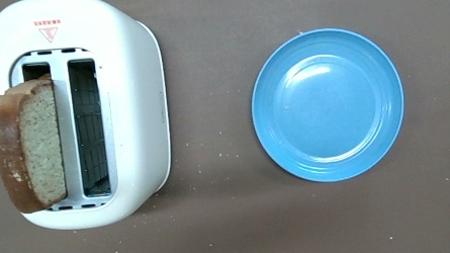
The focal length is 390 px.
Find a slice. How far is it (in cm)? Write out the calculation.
Pixel: (24, 115)
Opposite edges: (19, 84), (35, 210)
Apparent size = √((35 - 19)² + (210 - 84)²) = 127 px
Real size ≈ 10.4 cm
Depth = focal length · real size / apparent size = 390 · 10.4 / 127 = 31.9 cm
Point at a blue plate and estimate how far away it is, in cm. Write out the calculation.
Pixel: (328, 93)
Opposite edges: (273, 159), (382, 50)
Apparent size = √((382 - 273)² + (159 - 50)²) = 154 px
Real size ≈ 19.8 cm
Depth = focal length · real size / apparent size = 390 · 19.8 / 154 = 50.1 cm
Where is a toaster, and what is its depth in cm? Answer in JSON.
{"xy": [99, 55], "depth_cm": 35.8}
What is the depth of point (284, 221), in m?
0.55
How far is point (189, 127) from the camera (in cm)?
52.9
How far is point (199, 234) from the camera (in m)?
0.55
